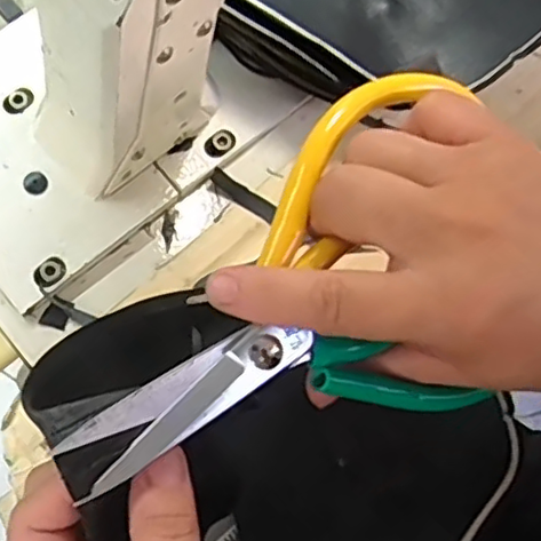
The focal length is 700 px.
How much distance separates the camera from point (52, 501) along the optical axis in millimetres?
221

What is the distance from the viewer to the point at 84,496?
0.213 meters

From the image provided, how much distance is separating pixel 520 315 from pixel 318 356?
6.4 centimetres

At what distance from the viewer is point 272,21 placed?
0.329 meters

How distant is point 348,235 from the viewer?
0.237m

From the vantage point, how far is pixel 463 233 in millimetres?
226

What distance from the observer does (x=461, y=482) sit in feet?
1.090

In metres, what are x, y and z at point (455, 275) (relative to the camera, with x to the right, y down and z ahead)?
(0.053, 0.002, 0.223)

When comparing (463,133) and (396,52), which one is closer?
(463,133)

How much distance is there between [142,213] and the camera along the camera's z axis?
352mm

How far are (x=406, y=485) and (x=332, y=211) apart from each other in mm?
158

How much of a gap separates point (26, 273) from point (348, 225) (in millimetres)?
172

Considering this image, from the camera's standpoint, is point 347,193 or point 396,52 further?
point 396,52

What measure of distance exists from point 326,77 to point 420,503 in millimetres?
201

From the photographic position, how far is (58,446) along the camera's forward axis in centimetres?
21.4

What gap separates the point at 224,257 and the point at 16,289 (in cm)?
10.7

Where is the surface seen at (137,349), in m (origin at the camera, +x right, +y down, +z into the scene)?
(-0.060, 0.036, 0.311)

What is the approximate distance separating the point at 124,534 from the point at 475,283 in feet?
0.443

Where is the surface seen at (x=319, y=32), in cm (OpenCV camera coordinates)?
(2.0, -10.7, 33.1)

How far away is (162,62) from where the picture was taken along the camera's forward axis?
269 millimetres
